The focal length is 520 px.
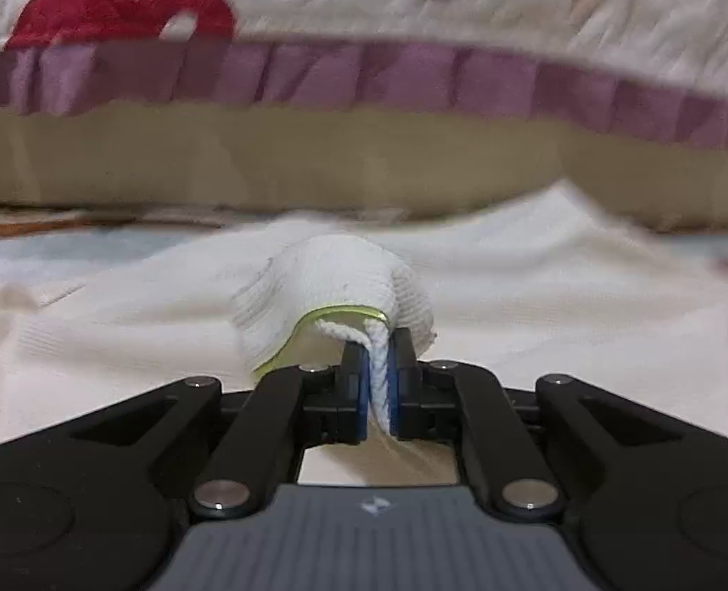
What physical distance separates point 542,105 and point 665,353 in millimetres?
187

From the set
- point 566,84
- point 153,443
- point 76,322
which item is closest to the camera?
point 153,443

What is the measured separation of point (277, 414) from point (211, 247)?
8.39 inches

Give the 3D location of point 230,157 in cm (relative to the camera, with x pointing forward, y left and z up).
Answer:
(36.1, 9.7, 9.8)

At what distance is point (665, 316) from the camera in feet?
0.97

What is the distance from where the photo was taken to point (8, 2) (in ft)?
0.86

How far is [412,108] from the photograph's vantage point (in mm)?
333

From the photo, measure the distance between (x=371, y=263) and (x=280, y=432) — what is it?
0.09 metres

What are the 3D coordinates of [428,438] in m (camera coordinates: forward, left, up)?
(0.102, -0.013, -0.029)

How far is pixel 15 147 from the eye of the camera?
343mm

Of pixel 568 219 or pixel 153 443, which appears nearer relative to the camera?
pixel 153 443

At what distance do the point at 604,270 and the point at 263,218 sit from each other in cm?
24.4

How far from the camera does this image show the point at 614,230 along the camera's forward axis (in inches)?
12.77

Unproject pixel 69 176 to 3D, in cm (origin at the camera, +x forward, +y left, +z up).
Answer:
(36.3, 23.6, 8.8)

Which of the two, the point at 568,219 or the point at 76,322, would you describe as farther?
the point at 568,219

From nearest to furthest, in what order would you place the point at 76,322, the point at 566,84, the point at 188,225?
the point at 76,322 → the point at 566,84 → the point at 188,225

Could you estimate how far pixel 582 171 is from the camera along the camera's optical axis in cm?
37.4

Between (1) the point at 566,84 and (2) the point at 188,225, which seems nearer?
(1) the point at 566,84

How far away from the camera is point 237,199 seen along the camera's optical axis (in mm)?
383

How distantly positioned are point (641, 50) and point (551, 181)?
0.12 m

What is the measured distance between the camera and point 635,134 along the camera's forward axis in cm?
33.9

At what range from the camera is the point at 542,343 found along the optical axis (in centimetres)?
26.7
